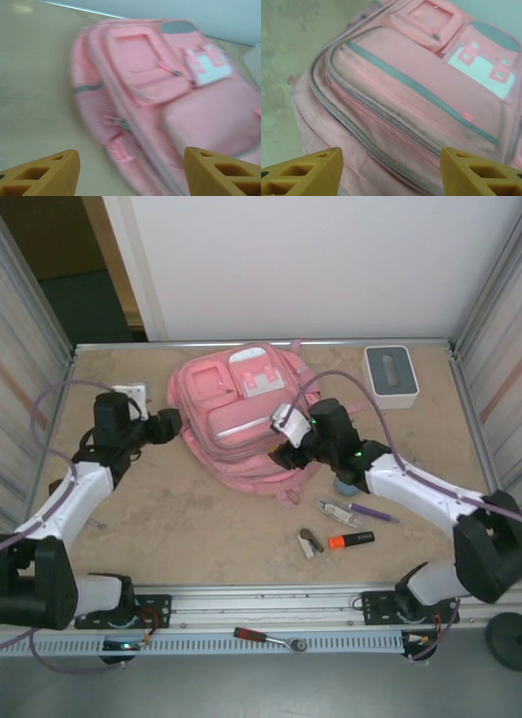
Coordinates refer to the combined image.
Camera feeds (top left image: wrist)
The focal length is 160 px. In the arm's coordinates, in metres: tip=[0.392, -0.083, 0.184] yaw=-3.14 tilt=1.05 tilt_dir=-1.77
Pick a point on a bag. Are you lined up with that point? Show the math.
Bag: pixel (163, 89)
Spot straight below the gripper: (90, 178)
Gap right in the image ≈ 0.084 m
Gap up in the image ≈ 0.121 m
Image right, in the arm's axes = (cos(yaw), sin(yaw)) = (cos(-3.14), sin(-3.14)) = (-1.000, -0.002)
Image up, in the arm's axes = (-sin(yaw), cos(yaw)) = (0.002, -1.000)
Move = gap right * image right + gap up * image up = 0.084 * (-1.000, -0.002) + 0.121 * (0.002, -1.000) = (-0.084, -0.121) m
New position = tip + move = (0.392, -0.083) + (-0.084, -0.121) = (0.308, -0.204) m
Length of the move = sqrt((-0.084)^2 + (-0.121)^2) = 0.147 m
Lined up (within 0.02 m)? 0.147 >= 0.02, so no
